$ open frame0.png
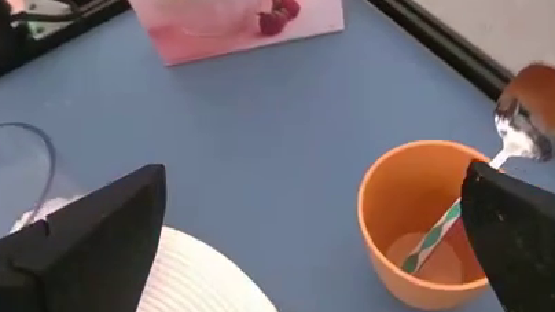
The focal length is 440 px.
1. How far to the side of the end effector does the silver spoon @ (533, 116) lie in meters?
0.111 m to the right
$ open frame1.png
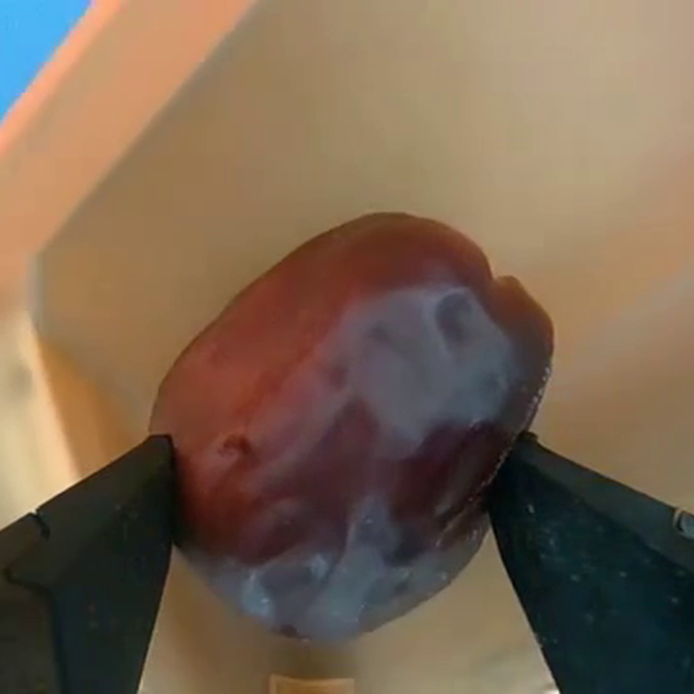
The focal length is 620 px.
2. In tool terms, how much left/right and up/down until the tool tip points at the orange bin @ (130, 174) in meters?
0.042 m to the left, 0.043 m up
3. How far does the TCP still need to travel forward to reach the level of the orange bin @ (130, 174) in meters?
0.052 m
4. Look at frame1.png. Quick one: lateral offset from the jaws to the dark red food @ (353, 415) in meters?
0.002 m to the right
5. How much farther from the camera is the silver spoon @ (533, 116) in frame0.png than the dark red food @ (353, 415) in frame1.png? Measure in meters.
0.108 m
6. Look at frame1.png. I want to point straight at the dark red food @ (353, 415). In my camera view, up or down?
Up
